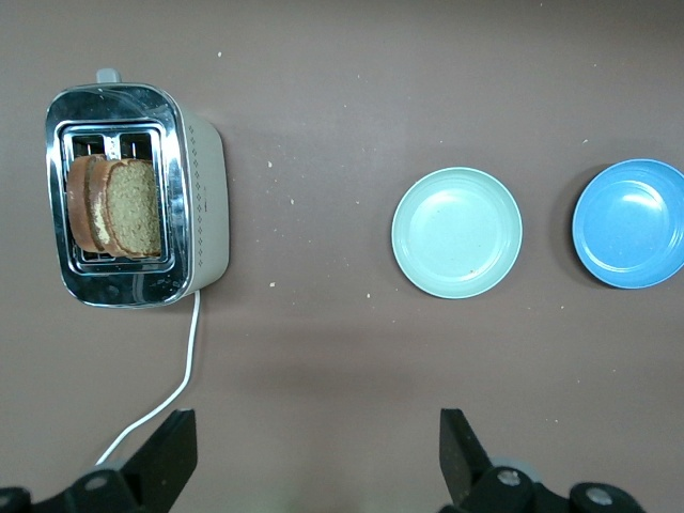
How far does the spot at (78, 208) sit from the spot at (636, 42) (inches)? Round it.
approx 31 in

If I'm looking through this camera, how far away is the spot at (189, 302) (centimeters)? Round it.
Roughly 65 cm.

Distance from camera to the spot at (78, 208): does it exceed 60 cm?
no

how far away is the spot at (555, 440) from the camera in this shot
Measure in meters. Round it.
About 0.69 m.

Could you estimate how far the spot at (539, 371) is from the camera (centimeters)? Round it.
Estimated at 67 cm.

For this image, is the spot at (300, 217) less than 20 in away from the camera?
no

